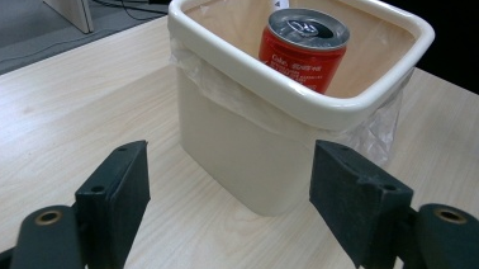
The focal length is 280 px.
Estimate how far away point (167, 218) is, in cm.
24.7
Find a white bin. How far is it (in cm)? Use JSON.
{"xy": [254, 118], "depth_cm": 18.0}
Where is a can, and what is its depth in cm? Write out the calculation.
Position in the image: (306, 36)
Endpoints: (267, 25), (339, 61)
Size in the image = sqrt((339 - 267)**2 + (61 - 25)**2) = 80 px
Physical size ~ 5.1 cm
Depth = focal length * physical size / size in the image = 280 * 5.1 / 80 = 17.9 cm
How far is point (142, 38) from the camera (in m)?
0.440
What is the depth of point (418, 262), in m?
0.061
